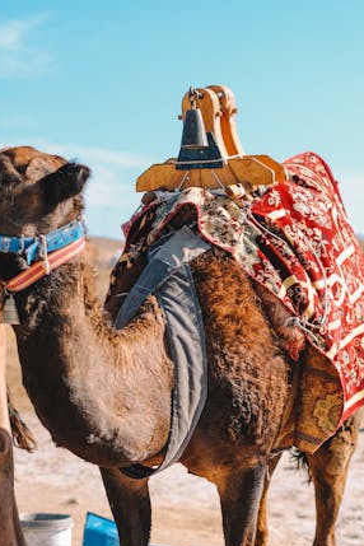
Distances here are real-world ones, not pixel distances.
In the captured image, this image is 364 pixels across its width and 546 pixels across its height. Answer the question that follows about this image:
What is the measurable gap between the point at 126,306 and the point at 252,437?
735mm

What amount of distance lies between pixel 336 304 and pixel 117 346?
5.10 feet

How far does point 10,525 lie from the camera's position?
198 inches

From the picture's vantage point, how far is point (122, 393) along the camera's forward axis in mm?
3740

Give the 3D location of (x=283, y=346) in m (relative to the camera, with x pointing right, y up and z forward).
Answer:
(0.43, -0.31, 4.57)

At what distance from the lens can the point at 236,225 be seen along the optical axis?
4.68 metres

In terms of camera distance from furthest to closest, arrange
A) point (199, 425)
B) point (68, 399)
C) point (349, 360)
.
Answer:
point (349, 360), point (199, 425), point (68, 399)

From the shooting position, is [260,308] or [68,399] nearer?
[68,399]

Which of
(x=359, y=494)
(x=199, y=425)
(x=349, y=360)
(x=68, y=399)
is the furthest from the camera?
(x=359, y=494)

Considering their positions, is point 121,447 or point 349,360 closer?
point 121,447

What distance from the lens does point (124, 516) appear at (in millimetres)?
4399

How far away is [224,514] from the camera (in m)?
4.34

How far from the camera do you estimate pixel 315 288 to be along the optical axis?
4.87m

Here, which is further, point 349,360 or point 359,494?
point 359,494

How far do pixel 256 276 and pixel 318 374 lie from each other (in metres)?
0.59

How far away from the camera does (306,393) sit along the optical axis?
16.0ft

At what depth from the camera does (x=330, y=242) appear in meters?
5.20

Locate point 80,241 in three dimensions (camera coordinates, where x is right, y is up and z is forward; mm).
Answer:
(-343, 107, 3640)

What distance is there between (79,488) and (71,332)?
24.3 ft

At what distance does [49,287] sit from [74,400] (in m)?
0.38

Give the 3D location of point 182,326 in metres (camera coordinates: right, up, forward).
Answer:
(0.00, -0.21, 4.22)

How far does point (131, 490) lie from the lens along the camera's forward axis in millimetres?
4409

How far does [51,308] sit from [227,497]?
4.30 feet
